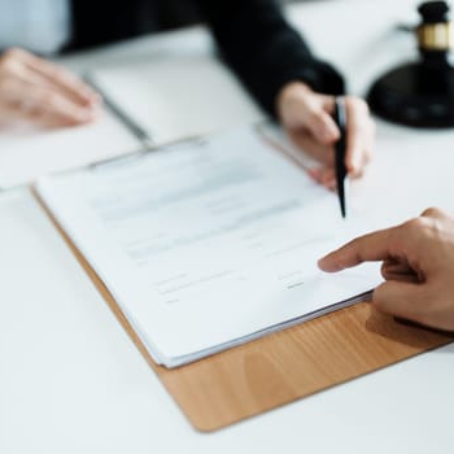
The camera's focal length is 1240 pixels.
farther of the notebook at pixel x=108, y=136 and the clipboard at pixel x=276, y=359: notebook
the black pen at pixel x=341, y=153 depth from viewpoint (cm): 109.4
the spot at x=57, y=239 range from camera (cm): 106.6
